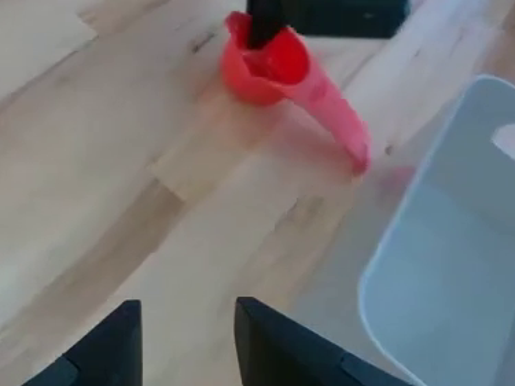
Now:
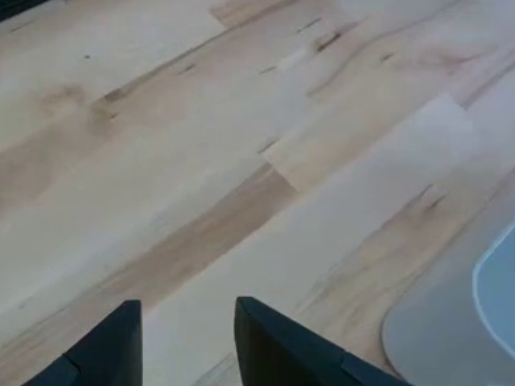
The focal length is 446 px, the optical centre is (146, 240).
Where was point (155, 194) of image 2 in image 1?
[41, 228]
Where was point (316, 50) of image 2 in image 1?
[192, 51]
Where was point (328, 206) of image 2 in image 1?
[220, 218]
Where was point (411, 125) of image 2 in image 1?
[287, 124]
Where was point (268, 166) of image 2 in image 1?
[156, 182]
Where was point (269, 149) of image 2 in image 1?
[155, 164]
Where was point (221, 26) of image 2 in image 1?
[92, 31]
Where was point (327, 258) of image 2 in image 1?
[224, 273]
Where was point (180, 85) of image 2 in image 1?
[54, 101]
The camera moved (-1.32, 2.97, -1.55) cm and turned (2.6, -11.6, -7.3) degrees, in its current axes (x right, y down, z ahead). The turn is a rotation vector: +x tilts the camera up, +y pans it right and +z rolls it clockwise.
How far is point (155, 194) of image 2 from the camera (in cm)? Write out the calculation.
Same point in image 1: (41, 228)
Lens distortion: small
With the camera's turn undone = (41, 228) rotated by (-2.6, 11.6, 7.3) degrees = (134, 241)
Parallax in y = 241 - 194 = 47 px
Pixels from centre = 241 - 240 = 1 px
Depth = (focal length * move down - pixels from centre * move ahead) / parallax = (446 * 2.97 - 1 * (-1.55)) / 47 = (1324.62 - (-1.55)) / 47 = 1326.17 / 47 = 28.2 cm
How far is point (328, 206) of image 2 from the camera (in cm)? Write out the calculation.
Same point in image 1: (220, 218)
Lens distortion: small
With the camera's turn undone = (220, 218) rotated by (-2.6, 11.6, 7.3) degrees = (318, 254)
Parallax in y = 254 - 206 = 48 px
Pixels from centre = 254 - 240 = 14 px
Depth = (focal length * move down - pixels from centre * move ahead) / parallax = (446 * 2.97 - 14 * (-1.55)) / 48 = (1324.62 - (-21.7)) / 48 = 1346.32 / 48 = 28.0 cm
